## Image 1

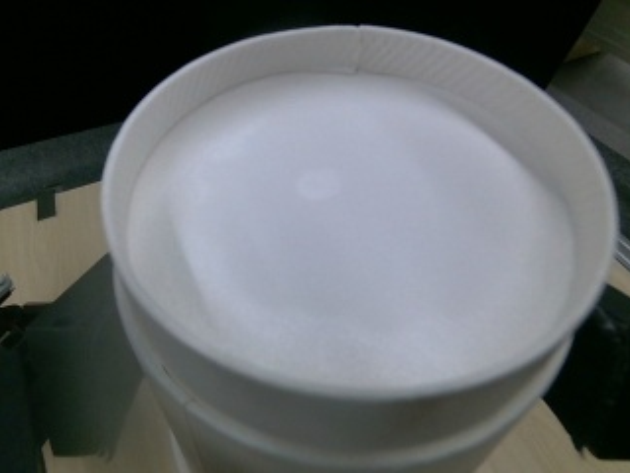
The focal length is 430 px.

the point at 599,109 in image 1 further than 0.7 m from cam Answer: yes
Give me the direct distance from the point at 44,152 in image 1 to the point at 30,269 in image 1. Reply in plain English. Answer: About 1.29 m, straight-line.
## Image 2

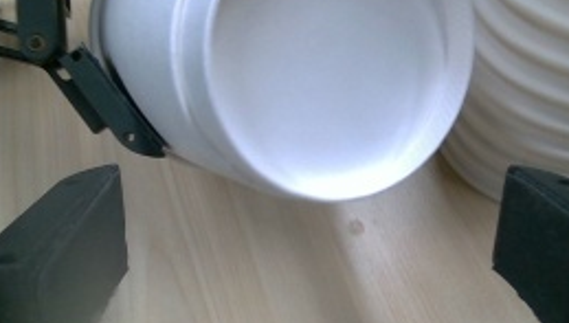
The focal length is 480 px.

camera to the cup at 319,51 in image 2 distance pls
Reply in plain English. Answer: About 0.09 m from the camera.
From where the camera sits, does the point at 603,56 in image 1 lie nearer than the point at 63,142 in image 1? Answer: no
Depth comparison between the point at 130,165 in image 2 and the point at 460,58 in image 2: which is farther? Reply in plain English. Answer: I'd go with the point at 130,165 in image 2.
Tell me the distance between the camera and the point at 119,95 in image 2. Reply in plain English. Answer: The point at 119,95 in image 2 sits about 0.13 m away.
